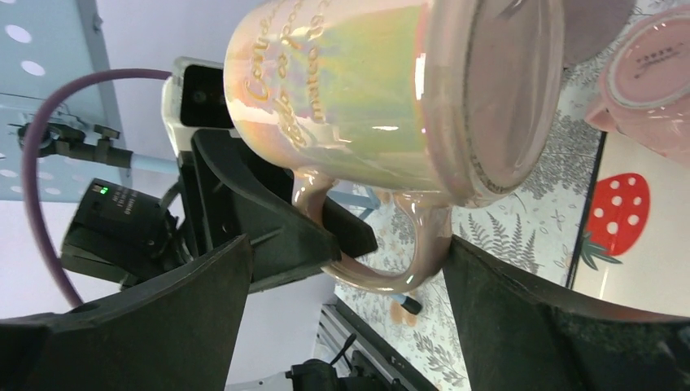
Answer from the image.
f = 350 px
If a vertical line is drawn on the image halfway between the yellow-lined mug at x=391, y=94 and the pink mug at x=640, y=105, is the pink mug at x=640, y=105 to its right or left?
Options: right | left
right
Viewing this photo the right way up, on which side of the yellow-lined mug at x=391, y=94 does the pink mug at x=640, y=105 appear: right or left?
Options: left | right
right
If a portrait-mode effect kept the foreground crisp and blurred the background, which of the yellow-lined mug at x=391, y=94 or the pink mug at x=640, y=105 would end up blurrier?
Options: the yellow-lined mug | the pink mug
the pink mug
